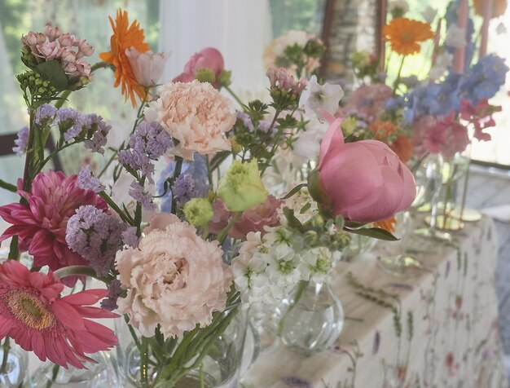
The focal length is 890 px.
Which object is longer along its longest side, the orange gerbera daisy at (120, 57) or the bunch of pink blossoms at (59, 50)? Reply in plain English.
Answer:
I'd go with the orange gerbera daisy.
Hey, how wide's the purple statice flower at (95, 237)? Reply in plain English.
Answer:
It measures about 4.3cm.
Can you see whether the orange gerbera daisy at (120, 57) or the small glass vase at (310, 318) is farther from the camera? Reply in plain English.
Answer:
The small glass vase, it's more distant.
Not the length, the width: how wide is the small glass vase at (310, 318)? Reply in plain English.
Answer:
Looks like 8.1cm.
